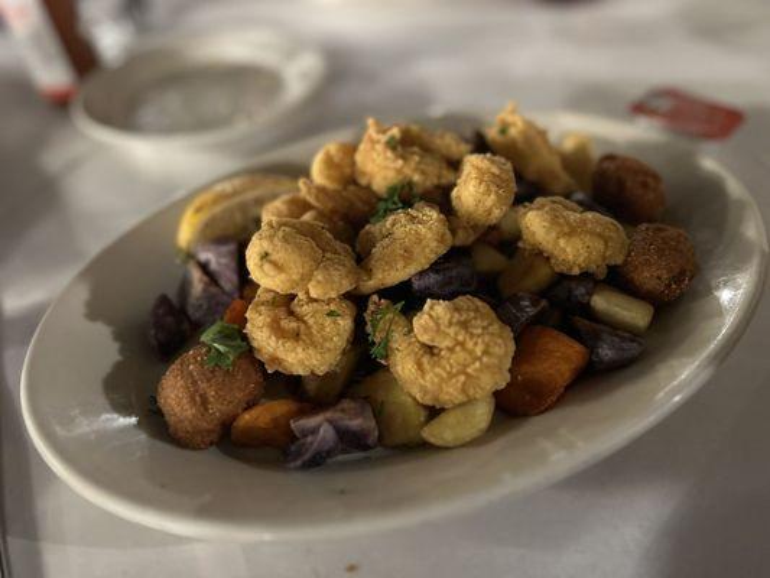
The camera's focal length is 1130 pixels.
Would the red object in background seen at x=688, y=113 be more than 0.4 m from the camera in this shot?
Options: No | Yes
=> Yes
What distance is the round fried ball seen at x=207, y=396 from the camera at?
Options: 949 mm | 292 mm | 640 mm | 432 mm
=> 432 mm
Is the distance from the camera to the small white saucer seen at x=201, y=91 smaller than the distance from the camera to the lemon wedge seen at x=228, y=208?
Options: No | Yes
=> No
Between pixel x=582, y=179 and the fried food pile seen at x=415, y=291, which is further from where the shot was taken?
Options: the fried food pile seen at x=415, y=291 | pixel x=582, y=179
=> pixel x=582, y=179
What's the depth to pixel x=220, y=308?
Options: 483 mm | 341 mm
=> 483 mm
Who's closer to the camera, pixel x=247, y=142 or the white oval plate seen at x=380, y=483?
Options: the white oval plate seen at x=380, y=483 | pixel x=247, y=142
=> the white oval plate seen at x=380, y=483
